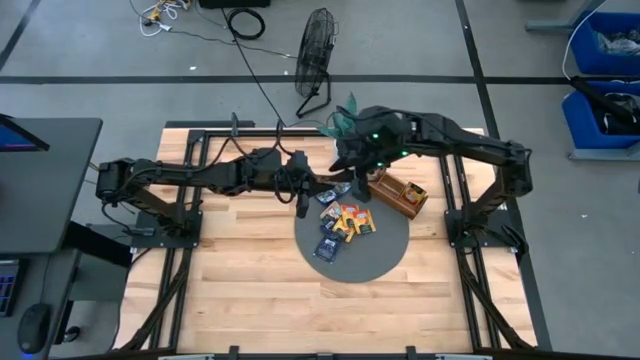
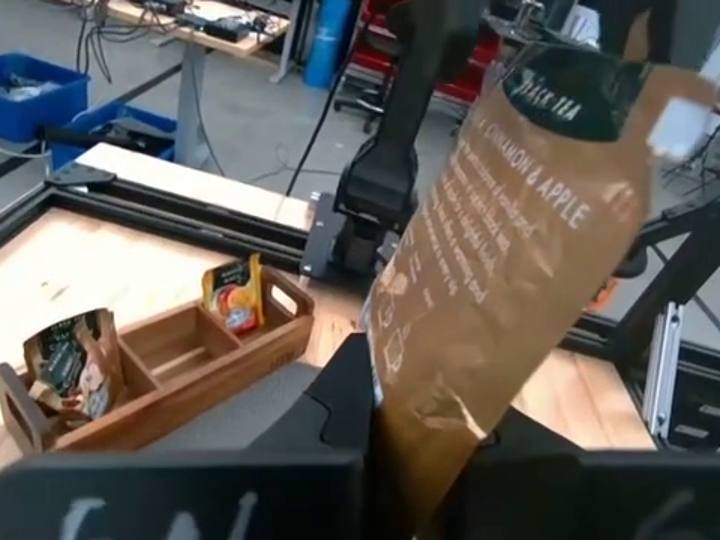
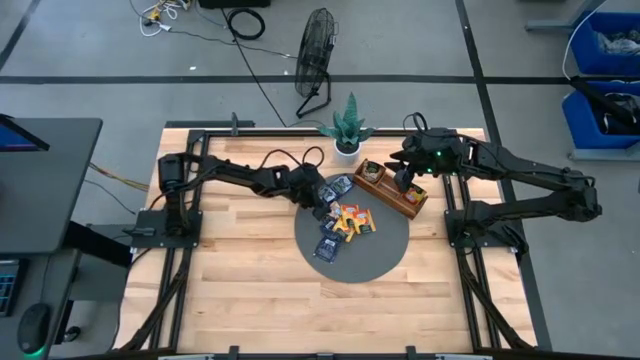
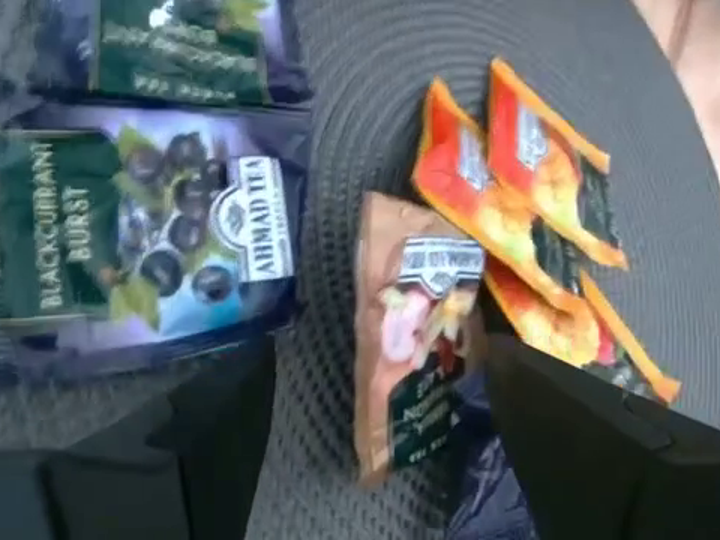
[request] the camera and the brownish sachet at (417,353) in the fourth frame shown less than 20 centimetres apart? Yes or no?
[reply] Yes.
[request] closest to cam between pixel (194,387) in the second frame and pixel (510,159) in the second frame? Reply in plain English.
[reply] Of pixel (194,387) in the second frame and pixel (510,159) in the second frame, the lower depth value goes to pixel (510,159) in the second frame.
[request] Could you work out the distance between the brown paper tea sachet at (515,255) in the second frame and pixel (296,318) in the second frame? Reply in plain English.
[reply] The brown paper tea sachet at (515,255) in the second frame and pixel (296,318) in the second frame are 40.3 centimetres apart.
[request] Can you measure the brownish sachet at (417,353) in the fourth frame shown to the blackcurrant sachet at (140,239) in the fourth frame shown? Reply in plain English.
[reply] The real-world distance between the brownish sachet at (417,353) in the fourth frame shown and the blackcurrant sachet at (140,239) in the fourth frame shown is approximately 7.5 centimetres.
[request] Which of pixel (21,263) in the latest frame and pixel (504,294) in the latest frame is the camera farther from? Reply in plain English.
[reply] When pixel (21,263) in the latest frame and pixel (504,294) in the latest frame are compared by camera distance, the farther is pixel (504,294) in the latest frame.
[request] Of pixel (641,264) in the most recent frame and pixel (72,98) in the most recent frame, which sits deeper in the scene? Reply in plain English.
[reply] From the camera's viewpoint, the farther of pixel (641,264) in the most recent frame and pixel (72,98) in the most recent frame is pixel (641,264) in the most recent frame.
